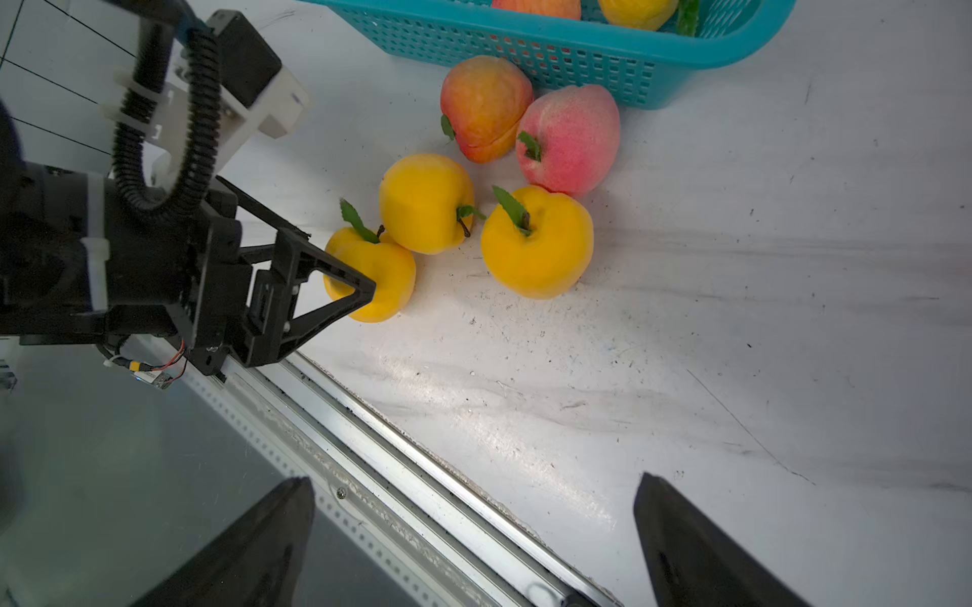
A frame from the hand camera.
Measured left/right from the fingertips, the turquoise basket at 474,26 sits 2 millimetres to the left.
The Euclidean distance from the gripper fingertips to the pink-orange peach at 487,91 is 251 millimetres.
On the wrist cam picture, the turquoise basket is away from where the fingers aim, vertically, by 137 millimetres up.
The turquoise basket lies ahead of the gripper tips, along the gripper axis, by 199 millimetres.
